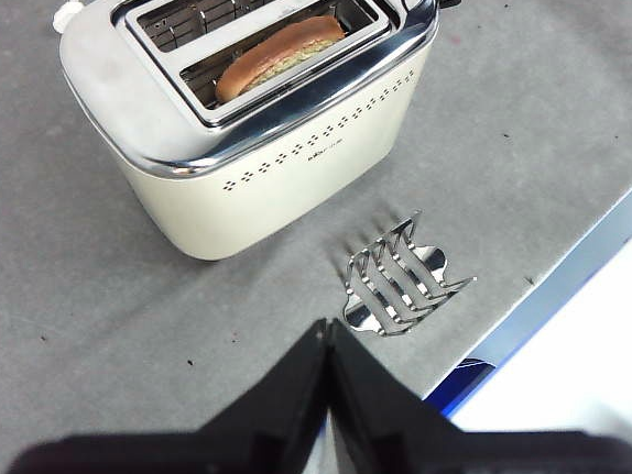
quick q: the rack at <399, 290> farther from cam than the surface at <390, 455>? Yes
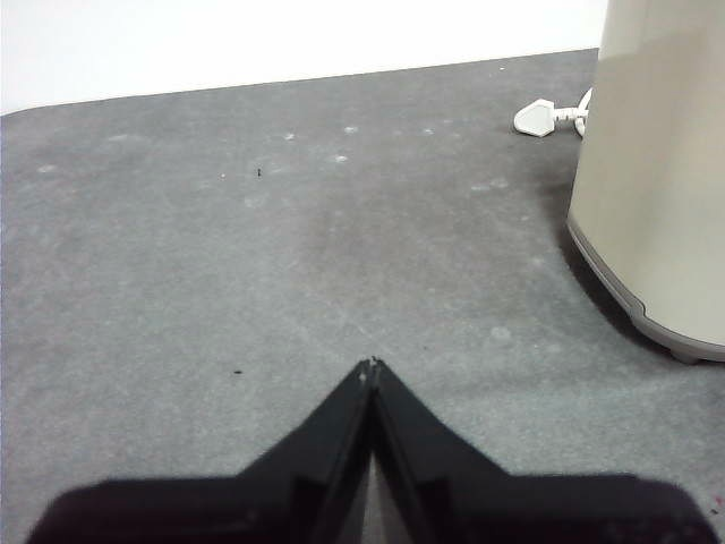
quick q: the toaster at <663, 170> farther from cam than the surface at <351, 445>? Yes
